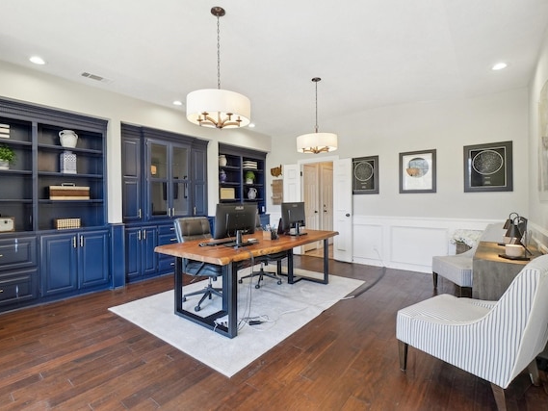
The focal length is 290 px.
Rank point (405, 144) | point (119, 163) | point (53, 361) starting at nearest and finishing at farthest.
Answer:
point (53, 361), point (119, 163), point (405, 144)

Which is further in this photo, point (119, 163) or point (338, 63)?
point (119, 163)

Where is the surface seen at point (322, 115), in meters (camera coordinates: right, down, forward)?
(0.90, -1.69, 5.44)

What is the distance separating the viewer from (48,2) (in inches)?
88.7

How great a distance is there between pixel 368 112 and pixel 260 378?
476 cm

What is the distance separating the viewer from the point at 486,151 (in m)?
4.31

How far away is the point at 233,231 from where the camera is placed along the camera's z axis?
3.06 m

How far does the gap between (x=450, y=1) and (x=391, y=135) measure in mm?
2930

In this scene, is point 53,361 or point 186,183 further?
point 186,183

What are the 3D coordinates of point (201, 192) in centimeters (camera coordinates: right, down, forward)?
(-135, -23, 535)

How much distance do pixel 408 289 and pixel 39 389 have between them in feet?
13.0

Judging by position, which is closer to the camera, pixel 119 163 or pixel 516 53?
pixel 516 53

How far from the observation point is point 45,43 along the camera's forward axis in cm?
282

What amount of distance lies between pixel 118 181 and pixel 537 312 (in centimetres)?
452

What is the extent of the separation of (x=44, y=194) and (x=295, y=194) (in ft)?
14.3

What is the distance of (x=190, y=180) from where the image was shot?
5150mm

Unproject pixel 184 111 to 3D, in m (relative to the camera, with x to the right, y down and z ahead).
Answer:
(-1.53, -1.61, 4.89)

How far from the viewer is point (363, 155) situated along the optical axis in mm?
5427

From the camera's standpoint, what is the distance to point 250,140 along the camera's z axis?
249 inches

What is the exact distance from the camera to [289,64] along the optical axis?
3.32 metres

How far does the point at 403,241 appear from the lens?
16.5 feet

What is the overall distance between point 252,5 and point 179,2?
580 mm

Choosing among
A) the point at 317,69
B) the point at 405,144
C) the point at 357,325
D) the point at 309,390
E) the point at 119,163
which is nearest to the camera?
the point at 309,390
